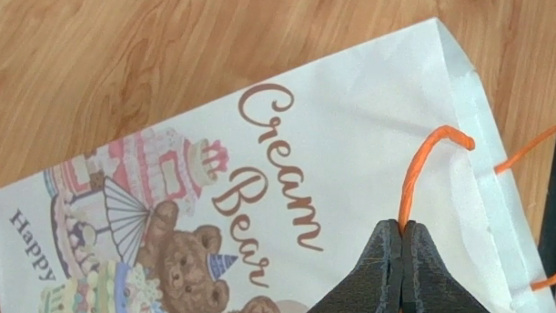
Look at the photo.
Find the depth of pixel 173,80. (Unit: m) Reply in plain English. Around 0.494m.
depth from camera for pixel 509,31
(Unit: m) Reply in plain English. Maybe 0.565m.
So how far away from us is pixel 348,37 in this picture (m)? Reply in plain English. I'd estimate 0.531m.
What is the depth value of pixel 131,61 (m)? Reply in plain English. 0.492m.
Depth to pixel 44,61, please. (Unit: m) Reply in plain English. That's 0.481m.
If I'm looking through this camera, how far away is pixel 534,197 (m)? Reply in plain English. Roughly 0.518m from the viewpoint.
